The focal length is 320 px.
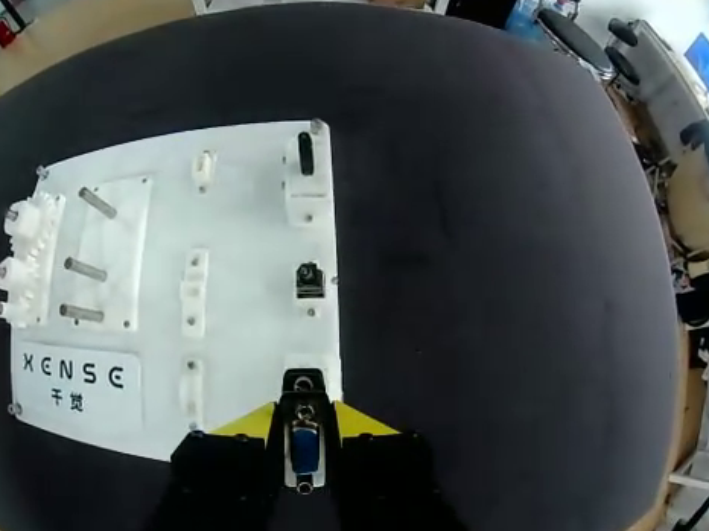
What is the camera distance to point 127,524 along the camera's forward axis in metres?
0.14

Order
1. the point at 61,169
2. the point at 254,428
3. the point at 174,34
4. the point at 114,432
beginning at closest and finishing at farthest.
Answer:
the point at 254,428, the point at 114,432, the point at 61,169, the point at 174,34

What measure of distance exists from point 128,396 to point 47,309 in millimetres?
110

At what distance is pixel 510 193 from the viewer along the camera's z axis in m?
0.25

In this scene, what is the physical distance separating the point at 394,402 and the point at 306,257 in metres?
0.11

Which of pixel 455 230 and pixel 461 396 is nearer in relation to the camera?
pixel 461 396

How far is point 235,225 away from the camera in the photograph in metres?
0.21

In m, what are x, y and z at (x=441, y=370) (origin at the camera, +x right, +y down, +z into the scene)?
(0.062, 0.071, 0.210)

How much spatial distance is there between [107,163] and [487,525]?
1.465 ft

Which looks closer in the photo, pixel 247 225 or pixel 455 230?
pixel 247 225

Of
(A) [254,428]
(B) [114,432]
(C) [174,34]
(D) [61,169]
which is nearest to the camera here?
(A) [254,428]

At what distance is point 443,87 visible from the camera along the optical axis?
0.912ft

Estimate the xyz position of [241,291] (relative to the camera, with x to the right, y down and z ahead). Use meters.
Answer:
(-0.073, 0.016, 0.198)

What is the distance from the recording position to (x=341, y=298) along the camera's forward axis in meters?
0.21

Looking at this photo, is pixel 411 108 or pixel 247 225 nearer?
pixel 247 225

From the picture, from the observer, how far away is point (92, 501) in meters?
0.14

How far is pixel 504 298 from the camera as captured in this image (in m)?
0.23

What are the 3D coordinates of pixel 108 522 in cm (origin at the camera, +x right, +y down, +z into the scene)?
(-19.7, 21.1, 13.9)

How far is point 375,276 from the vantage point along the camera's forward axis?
0.22 meters

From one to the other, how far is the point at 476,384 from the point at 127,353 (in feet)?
0.82

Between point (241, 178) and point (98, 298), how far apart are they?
13.9 cm

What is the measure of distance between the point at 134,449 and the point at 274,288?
0.16 metres

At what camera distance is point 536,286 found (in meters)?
0.23
